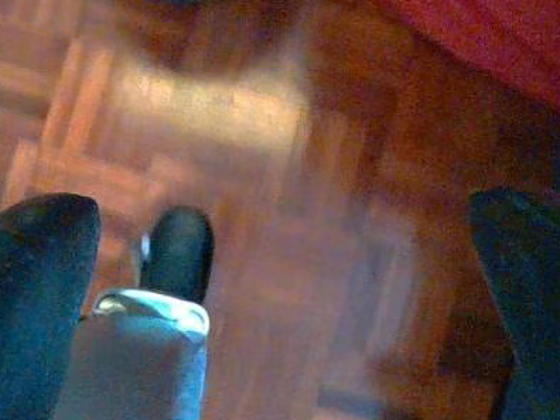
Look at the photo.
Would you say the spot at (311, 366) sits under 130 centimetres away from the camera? yep
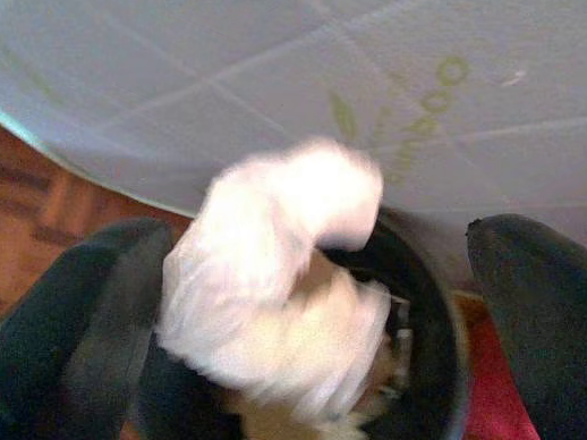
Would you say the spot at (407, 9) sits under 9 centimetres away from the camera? nope
